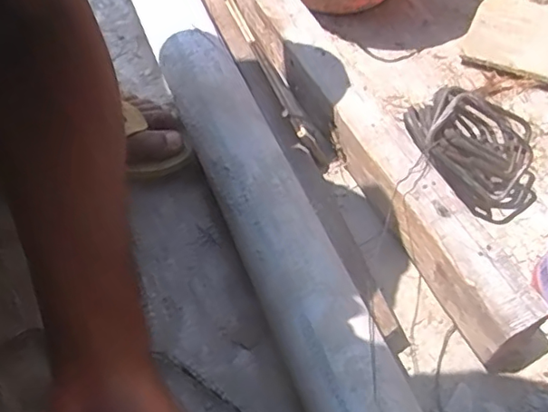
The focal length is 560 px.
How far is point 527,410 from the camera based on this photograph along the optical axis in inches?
17.66

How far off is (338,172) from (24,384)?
1.122 ft

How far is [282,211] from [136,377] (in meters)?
0.181

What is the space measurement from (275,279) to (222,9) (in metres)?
0.379

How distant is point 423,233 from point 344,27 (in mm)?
357

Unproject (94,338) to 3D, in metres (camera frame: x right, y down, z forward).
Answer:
(-0.104, 0.077, 0.336)

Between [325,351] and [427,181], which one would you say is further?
[427,181]

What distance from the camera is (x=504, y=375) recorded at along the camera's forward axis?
47.2 cm

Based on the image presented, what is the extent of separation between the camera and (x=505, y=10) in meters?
0.715

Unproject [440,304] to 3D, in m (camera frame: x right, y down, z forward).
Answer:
(0.152, 0.089, 0.502)

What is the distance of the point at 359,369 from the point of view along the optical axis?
0.385 m

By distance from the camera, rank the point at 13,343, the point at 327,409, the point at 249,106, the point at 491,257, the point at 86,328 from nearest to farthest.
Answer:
the point at 86,328
the point at 327,409
the point at 491,257
the point at 13,343
the point at 249,106

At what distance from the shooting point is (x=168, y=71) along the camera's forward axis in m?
0.579

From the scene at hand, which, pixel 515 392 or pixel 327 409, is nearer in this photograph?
pixel 327 409

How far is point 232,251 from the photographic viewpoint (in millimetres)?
531

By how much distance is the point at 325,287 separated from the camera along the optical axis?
42.5 centimetres

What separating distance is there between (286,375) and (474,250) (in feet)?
0.606

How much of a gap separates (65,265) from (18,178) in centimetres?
6.4

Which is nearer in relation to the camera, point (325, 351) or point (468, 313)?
point (325, 351)

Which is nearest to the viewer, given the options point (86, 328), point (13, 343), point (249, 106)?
point (86, 328)

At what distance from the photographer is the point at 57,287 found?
347 millimetres

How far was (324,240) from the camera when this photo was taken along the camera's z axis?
1.517ft

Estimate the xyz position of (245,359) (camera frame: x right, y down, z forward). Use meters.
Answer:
(-0.023, 0.130, 0.479)
